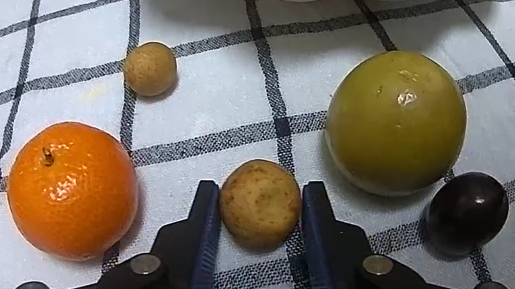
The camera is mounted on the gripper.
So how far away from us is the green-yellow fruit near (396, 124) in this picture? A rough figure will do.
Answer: 0.11 metres
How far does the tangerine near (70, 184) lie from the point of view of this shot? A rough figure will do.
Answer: 0.10 metres
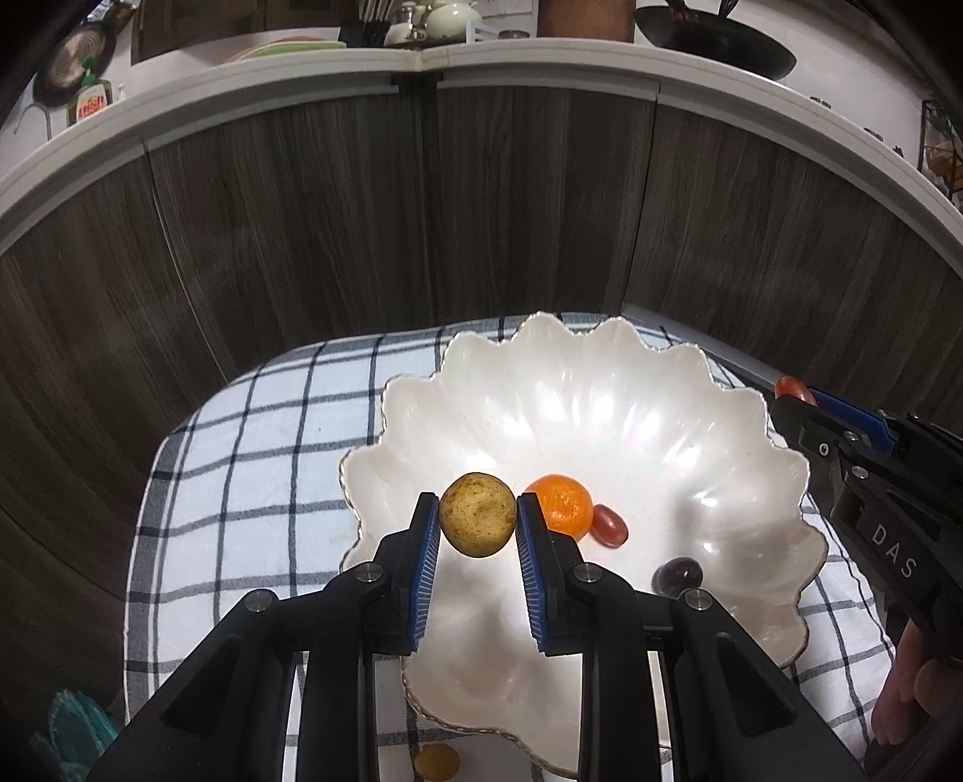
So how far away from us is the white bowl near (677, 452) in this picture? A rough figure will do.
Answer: 0.25 metres
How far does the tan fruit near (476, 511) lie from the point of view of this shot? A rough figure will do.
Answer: 0.11 metres
